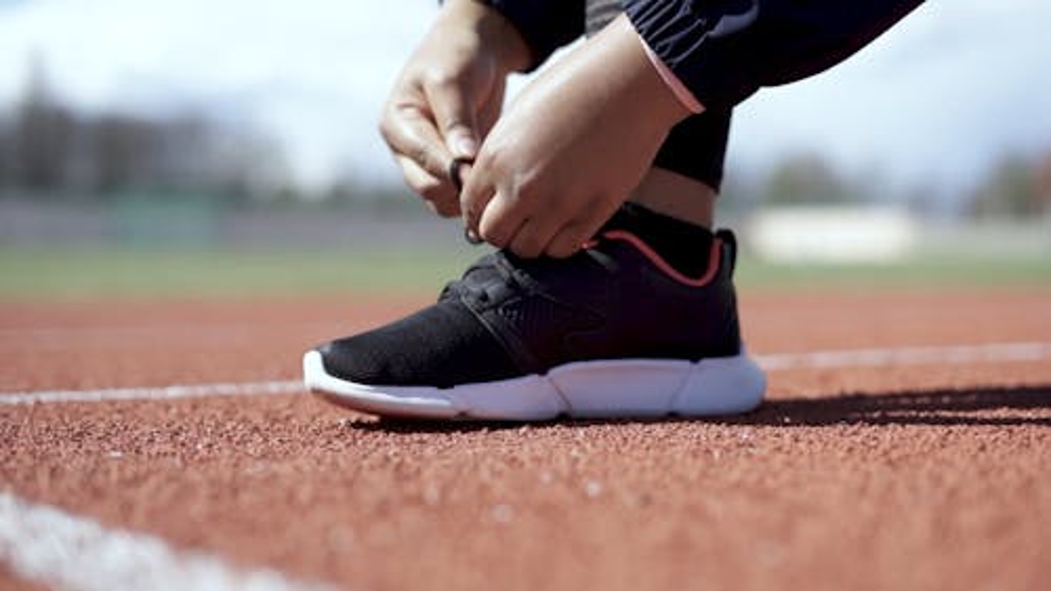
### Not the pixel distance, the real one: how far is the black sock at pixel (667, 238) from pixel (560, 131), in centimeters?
About 16.5 cm apart.

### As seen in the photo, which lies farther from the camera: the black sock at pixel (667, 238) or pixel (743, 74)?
The black sock at pixel (667, 238) sits farther back.

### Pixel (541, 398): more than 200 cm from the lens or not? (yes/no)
no

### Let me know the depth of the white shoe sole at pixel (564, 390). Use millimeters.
Roughly 1124 mm from the viewpoint.

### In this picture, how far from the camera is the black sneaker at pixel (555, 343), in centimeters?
111.6 cm, roughly.

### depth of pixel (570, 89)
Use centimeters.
Roughly 100.0 cm from the viewpoint.

